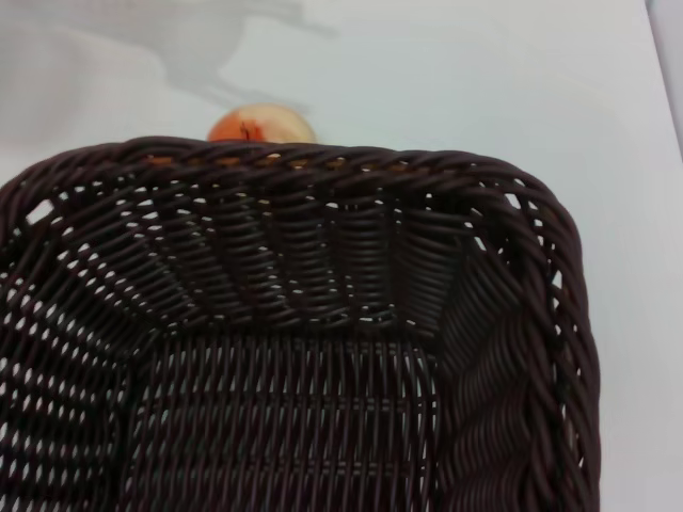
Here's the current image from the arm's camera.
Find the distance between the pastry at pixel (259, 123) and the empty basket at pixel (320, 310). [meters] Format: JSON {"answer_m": 0.100}
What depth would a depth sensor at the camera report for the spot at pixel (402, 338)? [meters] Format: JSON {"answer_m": 0.321}
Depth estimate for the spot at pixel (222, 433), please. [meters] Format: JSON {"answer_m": 0.292}
